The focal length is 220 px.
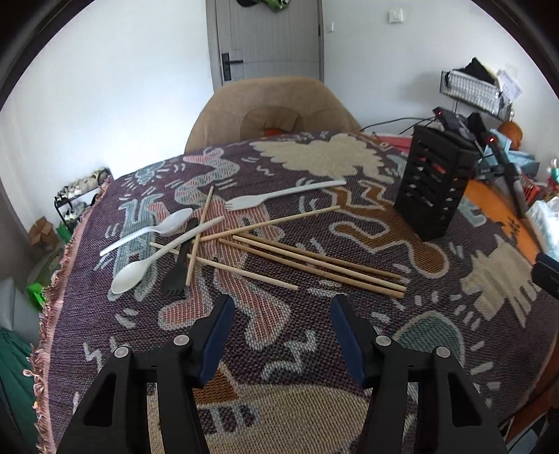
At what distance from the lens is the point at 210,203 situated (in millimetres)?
285

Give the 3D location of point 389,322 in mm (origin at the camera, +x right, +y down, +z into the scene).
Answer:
(89, 66, 154)

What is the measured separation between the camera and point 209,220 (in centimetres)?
25.8

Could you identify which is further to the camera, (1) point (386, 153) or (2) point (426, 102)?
(2) point (426, 102)

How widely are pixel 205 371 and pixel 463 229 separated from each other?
1.132 ft

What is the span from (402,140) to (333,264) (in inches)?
22.21

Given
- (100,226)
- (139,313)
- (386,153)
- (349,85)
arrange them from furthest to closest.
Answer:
(349,85) → (386,153) → (100,226) → (139,313)

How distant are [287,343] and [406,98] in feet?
3.848

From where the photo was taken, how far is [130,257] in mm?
220

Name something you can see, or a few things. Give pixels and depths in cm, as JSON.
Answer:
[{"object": "upright black holder", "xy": [433, 184], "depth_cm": 18.6}, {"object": "utensils", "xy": [262, 253], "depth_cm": 21.3}]

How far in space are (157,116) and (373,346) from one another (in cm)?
180.5

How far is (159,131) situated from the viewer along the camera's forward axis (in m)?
1.306

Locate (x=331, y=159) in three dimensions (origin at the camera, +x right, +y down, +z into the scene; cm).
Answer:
(9.6, -16.0, 38.1)

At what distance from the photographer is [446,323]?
0.477 feet

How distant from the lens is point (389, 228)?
0.238 m

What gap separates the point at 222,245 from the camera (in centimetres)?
22.8

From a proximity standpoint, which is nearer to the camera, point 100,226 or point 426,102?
point 100,226

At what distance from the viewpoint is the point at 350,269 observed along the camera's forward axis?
201mm
